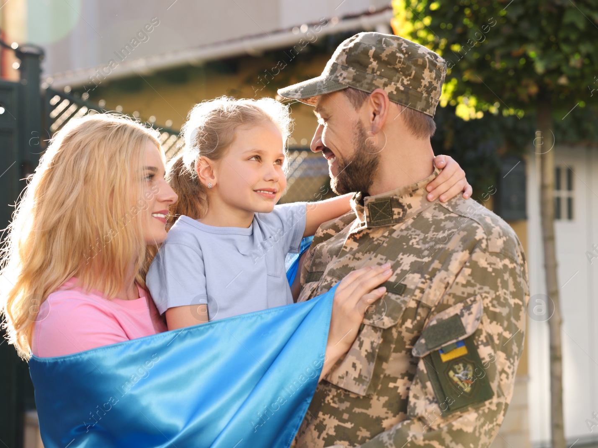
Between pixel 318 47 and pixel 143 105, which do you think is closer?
pixel 318 47

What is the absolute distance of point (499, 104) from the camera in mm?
4336

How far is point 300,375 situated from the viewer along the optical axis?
76.1 inches

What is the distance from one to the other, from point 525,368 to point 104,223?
15.4 ft

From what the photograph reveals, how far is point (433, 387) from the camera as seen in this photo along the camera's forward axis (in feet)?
5.64

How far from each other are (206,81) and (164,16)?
2.08 metres

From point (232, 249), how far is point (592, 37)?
2527mm

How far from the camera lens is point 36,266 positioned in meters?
2.09

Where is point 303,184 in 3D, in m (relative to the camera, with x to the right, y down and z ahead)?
(0.04, -0.32, 5.13)

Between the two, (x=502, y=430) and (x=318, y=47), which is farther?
(x=318, y=47)

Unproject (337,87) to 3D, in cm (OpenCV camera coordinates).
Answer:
(13, -46, 215)

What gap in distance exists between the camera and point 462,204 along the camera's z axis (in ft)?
6.78

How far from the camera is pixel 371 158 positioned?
217 cm

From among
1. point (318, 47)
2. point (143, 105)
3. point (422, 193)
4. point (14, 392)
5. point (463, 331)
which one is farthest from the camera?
point (143, 105)

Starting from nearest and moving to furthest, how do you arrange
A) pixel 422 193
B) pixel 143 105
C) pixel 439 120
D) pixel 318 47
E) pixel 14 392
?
pixel 422 193, pixel 14 392, pixel 439 120, pixel 318 47, pixel 143 105

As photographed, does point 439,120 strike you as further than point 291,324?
Yes

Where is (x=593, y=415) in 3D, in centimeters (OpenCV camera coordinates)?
(298, 194, 650)

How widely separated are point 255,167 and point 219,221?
9.8 inches

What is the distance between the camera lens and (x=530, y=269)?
6.23m

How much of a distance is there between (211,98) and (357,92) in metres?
6.61

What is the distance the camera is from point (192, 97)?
875cm

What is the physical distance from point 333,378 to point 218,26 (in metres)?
8.18

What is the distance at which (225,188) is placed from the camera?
2332 millimetres
